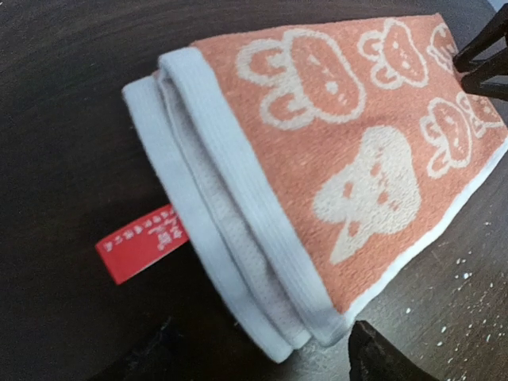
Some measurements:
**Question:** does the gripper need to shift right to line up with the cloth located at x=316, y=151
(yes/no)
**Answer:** yes

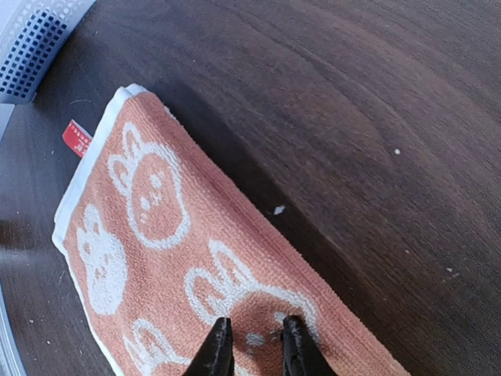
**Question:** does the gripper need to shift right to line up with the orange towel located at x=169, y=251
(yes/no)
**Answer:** no

